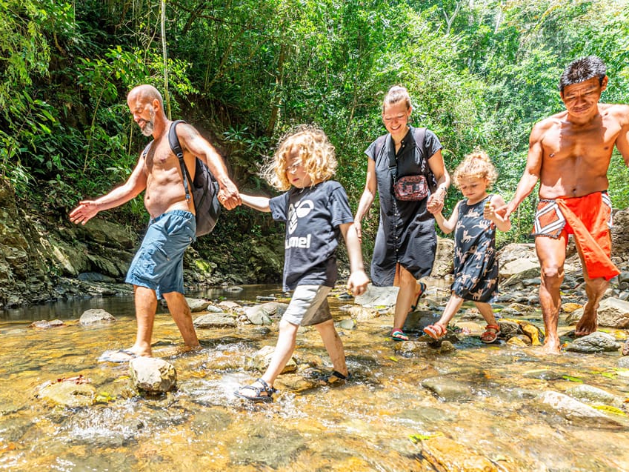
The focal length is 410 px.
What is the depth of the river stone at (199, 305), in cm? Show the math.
Endpoints: (186, 301), (211, 302)
Physical size ≈ 32.3 cm
Size in the image = √((211 − 186)² + (302 − 301)²) = 25 px
Depth = focal length × physical size / size in the image = 410 × 32.3 / 25 = 529.7 cm
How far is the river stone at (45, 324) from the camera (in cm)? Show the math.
Endpoints: (30, 325), (65, 323)
Physical size ≈ 35.2 cm
Size in the image = √((65 − 30)² + (325 − 323)²) = 35 px
Depth = focal length × physical size / size in the image = 410 × 35.2 / 35 = 412.3 cm
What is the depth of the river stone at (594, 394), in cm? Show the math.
Endpoints: (566, 391), (622, 401)
Physical size ≈ 28.3 cm
Size in the image = √((622 − 566)² + (401 − 391)²) = 57 px
Depth = focal length × physical size / size in the image = 410 × 28.3 / 57 = 203.6 cm
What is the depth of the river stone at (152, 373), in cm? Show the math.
Endpoints: (130, 375), (176, 375)
Physical size ≈ 23.1 cm
Size in the image = 176 − 130 = 46 px
Depth = focal length × physical size / size in the image = 410 × 23.1 / 46 = 205.9 cm
